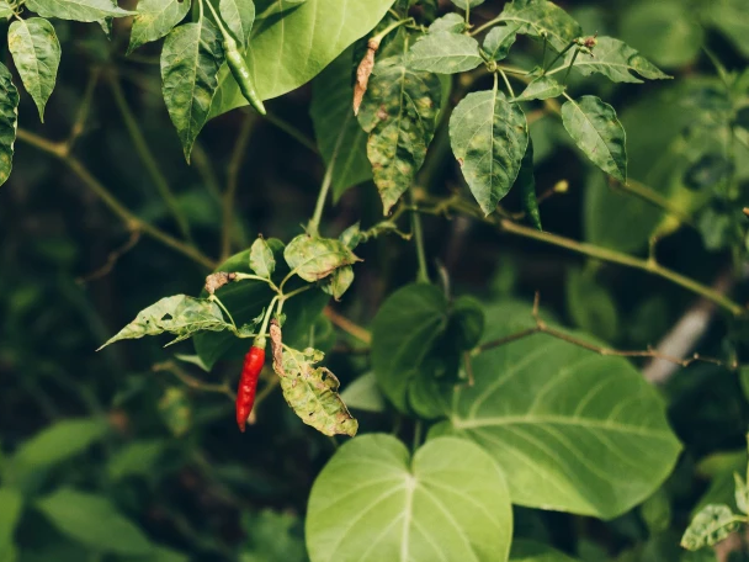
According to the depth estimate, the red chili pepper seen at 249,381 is four hundred sixty-three millimetres from the camera.
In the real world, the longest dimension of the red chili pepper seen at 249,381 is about thirty-three millimetres.
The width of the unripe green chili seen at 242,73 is six millimetres.
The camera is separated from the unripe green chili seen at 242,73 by four hundred fifty-nine millimetres.
